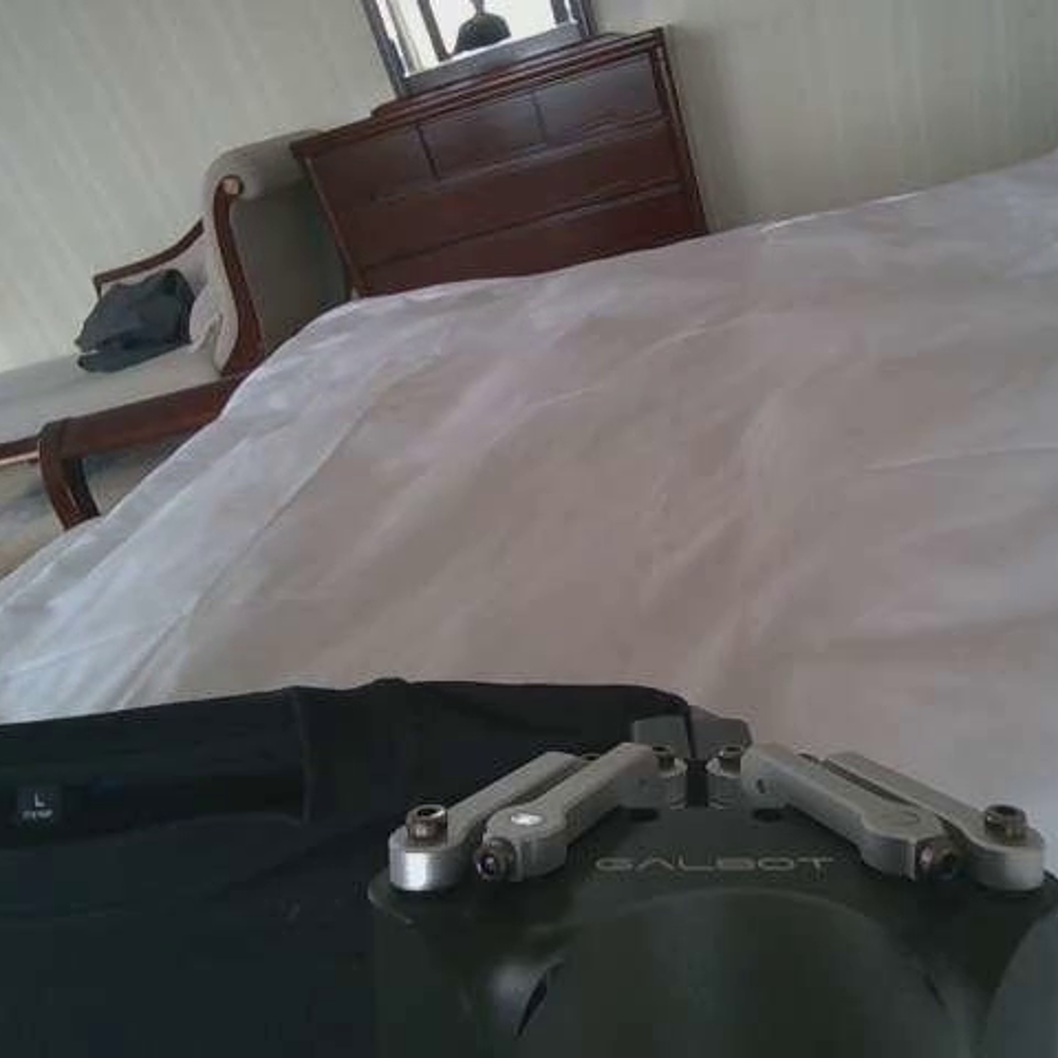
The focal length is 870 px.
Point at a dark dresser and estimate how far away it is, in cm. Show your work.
Pixel: (547, 164)
Edge pixels: (325, 210), (682, 129)
Size in pixels = sqrt((682 - 325)^2 + (210 - 129)^2) = 366 px
Real size ≈ 113.1 cm
Depth = focal length * real size / size in pixels = 870 * 113.1 / 366 = 268.8 cm
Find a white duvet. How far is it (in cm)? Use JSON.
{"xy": [957, 483], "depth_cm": 47.8}
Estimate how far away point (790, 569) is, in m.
0.456
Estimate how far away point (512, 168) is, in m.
2.584
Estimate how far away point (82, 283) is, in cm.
337.4
